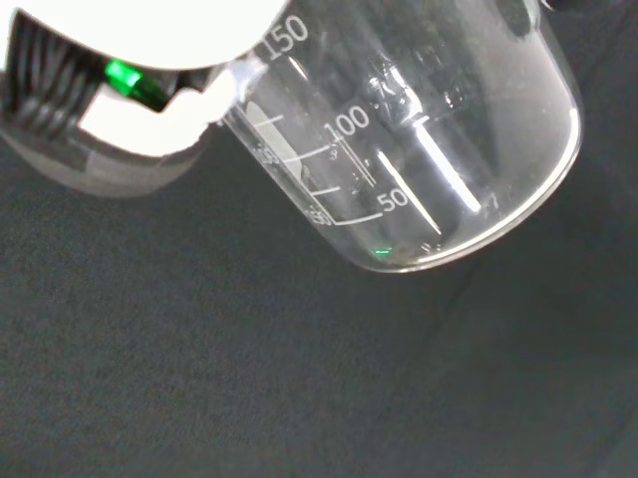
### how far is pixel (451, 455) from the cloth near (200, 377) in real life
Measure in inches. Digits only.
8

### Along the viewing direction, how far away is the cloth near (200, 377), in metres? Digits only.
0.30

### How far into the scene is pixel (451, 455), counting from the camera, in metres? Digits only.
0.40

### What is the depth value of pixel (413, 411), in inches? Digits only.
15

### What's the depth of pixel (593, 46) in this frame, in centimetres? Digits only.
35

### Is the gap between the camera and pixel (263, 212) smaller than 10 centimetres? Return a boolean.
false

